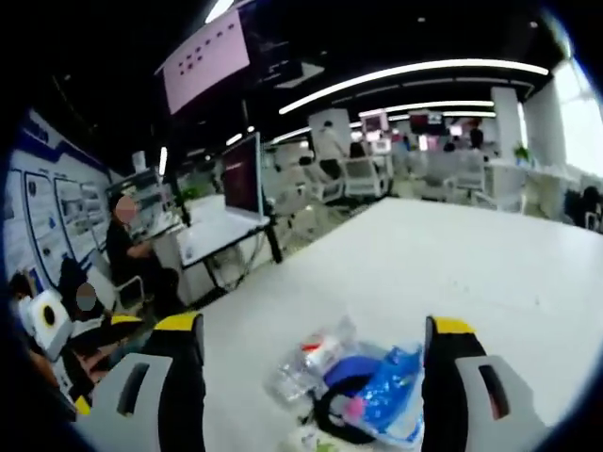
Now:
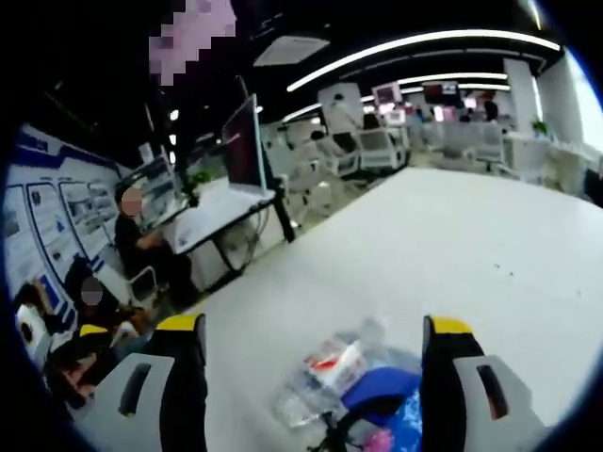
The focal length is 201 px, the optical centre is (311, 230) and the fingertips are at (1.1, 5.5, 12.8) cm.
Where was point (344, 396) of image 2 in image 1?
[325, 376]
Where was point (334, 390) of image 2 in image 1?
[319, 370]
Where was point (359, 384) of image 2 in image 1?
[337, 367]
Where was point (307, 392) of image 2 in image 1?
[298, 373]
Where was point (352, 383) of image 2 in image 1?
[332, 366]
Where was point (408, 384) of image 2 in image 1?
[376, 368]
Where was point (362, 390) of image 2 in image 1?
[340, 371]
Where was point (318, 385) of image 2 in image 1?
[306, 368]
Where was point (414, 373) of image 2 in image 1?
[380, 360]
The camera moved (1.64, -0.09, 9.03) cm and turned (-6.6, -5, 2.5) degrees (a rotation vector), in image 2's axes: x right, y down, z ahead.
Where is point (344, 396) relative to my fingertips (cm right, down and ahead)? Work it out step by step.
Match in image 1: (325, 376)
Lens distortion: too large to triangulate
Estimated depth ≈ 16.7 cm
Right of the camera ≈ 3.7 cm
Down from the camera ≈ 19.0 cm
From the fingertips = (right, down, depth) - fingertips = (3.7, 19.0, 16.7) - (1.1, 5.5, 12.8) = (2.6, 13.5, 3.9) cm
Between the fingers? no
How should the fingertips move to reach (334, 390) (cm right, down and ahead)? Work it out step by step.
Match in image 1: (319, 370)
Lens distortion: too large to triangulate
Estimated depth ≈ 15.6 cm
Right of the camera ≈ 2.4 cm
Down from the camera ≈ 16.5 cm
From the fingertips = (right, down, depth) - fingertips = (2.4, 16.5, 15.6) - (1.1, 5.5, 12.8) = (1.3, 11.0, 2.8) cm
Between the fingers? no
